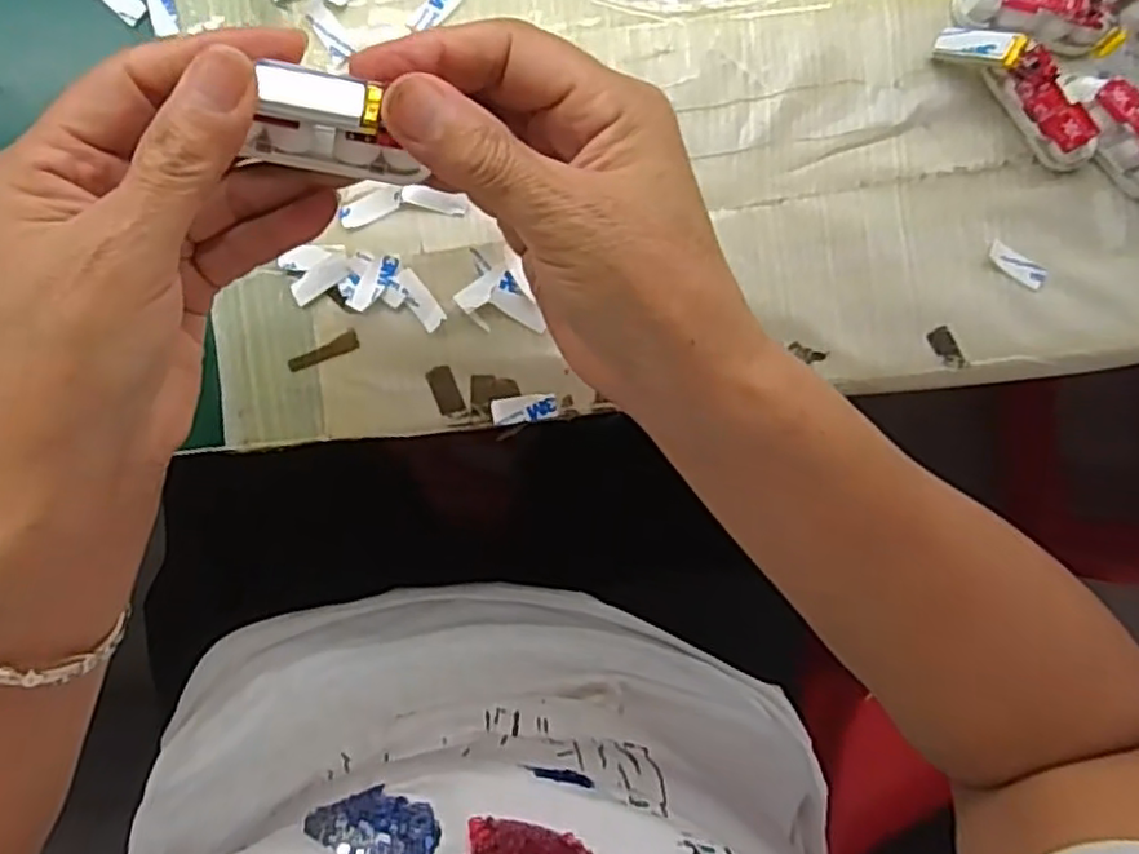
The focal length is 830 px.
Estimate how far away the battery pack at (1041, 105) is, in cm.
34.4
